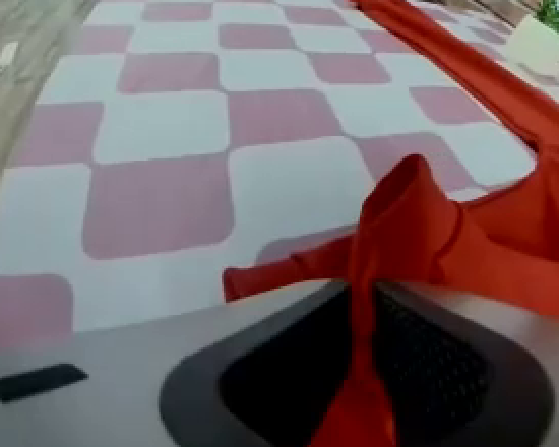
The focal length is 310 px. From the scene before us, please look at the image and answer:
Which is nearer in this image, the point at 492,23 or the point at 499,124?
the point at 499,124

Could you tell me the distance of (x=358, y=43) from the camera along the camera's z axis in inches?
12.30

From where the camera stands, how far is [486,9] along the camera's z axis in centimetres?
51.2

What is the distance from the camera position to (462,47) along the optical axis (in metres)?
0.297

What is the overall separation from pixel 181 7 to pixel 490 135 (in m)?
0.392

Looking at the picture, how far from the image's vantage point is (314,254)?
0.518 ft

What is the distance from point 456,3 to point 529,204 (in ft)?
2.524

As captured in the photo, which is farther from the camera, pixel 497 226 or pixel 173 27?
pixel 173 27

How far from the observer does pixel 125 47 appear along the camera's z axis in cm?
26.6

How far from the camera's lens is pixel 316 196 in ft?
0.632

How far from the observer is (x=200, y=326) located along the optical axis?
90mm

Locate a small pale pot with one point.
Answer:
(545, 53)

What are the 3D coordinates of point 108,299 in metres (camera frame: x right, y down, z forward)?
(-0.083, 0.039, 0.152)

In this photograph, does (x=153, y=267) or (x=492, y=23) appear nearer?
(x=153, y=267)

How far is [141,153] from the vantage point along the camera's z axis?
20.1 centimetres

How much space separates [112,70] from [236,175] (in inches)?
6.51

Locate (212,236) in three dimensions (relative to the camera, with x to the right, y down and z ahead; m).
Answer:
(-0.036, 0.007, 0.174)

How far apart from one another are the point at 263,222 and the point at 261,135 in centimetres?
7.2
